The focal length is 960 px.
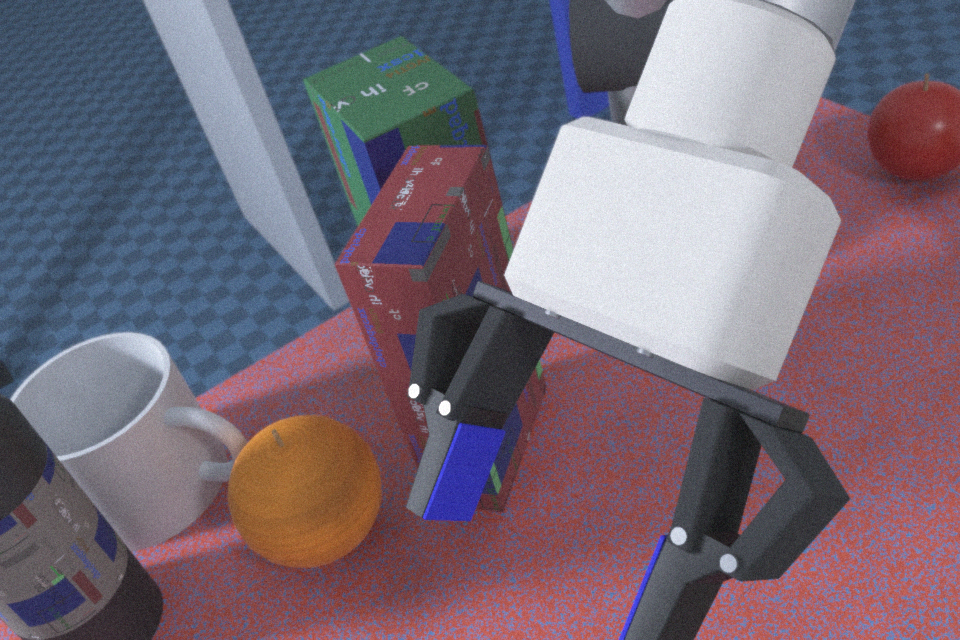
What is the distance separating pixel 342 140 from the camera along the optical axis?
1.687 ft

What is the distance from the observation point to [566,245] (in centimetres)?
28.1

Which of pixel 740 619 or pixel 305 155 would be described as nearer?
pixel 740 619

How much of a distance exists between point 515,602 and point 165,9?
1.72m

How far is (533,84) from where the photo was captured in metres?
2.57

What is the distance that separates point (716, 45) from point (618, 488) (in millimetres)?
264

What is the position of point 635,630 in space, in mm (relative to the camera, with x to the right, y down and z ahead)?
(42, 83, 258)

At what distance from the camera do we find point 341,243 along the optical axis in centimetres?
221.2

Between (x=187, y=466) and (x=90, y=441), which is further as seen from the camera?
(x=90, y=441)

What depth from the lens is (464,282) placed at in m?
0.41

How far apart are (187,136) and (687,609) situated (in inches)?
108.14

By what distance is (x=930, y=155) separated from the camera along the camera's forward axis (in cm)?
56.3

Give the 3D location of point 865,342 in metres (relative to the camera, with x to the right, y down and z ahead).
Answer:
(0.204, 0.012, 0.508)

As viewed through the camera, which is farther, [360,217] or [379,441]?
[360,217]

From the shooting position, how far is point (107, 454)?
46.6 cm

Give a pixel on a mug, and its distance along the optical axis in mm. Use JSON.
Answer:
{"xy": [146, 456], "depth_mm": 480}

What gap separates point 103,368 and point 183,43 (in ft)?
4.97

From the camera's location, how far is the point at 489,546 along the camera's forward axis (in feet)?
1.52
